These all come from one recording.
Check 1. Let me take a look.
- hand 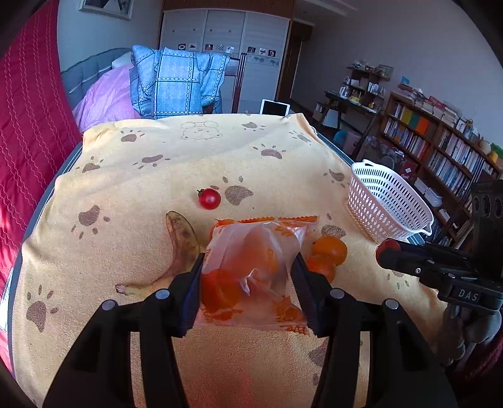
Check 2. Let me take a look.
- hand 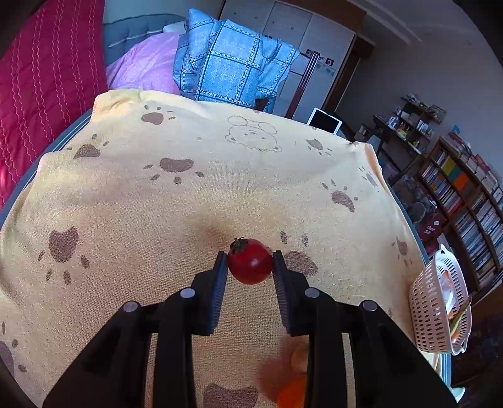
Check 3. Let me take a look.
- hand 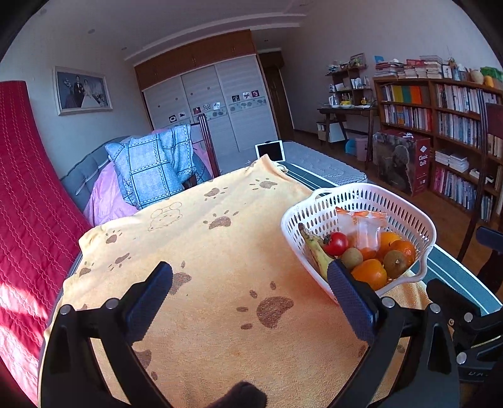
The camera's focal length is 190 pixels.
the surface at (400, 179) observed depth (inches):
56.3
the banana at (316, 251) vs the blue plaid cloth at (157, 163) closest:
banana
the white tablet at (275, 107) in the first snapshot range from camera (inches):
53.9
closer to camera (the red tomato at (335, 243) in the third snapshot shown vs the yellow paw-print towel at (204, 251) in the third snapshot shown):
red tomato
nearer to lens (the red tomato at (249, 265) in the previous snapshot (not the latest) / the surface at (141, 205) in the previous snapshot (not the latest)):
red tomato at (249, 265) in the previous snapshot (not the latest)
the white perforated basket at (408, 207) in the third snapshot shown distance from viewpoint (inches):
7.3
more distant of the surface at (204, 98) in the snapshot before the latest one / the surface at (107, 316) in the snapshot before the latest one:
surface at (204, 98) in the snapshot before the latest one
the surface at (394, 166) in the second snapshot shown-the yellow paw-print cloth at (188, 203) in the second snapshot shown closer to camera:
yellow paw-print cloth at (188, 203) in the second snapshot shown
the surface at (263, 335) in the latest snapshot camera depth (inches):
7.1
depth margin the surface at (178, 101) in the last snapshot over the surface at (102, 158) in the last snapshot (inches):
68.6
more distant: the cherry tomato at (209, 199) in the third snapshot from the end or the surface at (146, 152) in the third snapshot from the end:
surface at (146, 152) in the third snapshot from the end
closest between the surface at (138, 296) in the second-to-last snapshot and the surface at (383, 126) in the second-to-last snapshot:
surface at (138, 296) in the second-to-last snapshot
